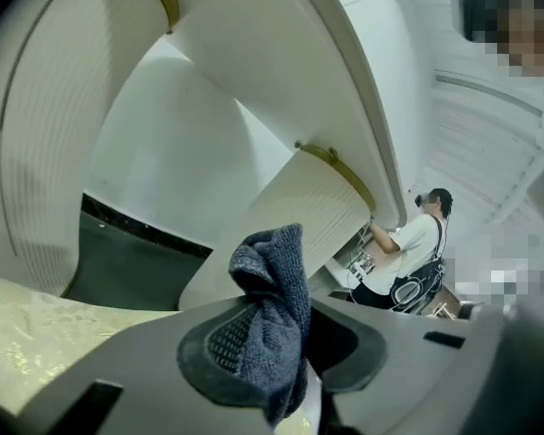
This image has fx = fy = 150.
Prompt: Tell which is farther away: pixel (270, 279) or pixel (225, 151).
Response: Pixel (225, 151)

Prompt: So how far away from us is pixel (238, 301) in this picture?
Response: 0.091m

Prompt: Which of pixel (284, 149) and pixel (366, 323) is at the greater distance from the camera?
Response: Pixel (284, 149)

Prompt: Could you estimate how far pixel (338, 173) is from the camera?
Response: 0.298m

Prompt: Checking: how far is pixel (345, 169) from my camera right now?
Response: 0.293m

Prompt: How far is pixel (284, 149) to pixel (238, 301)?
Response: 0.706m

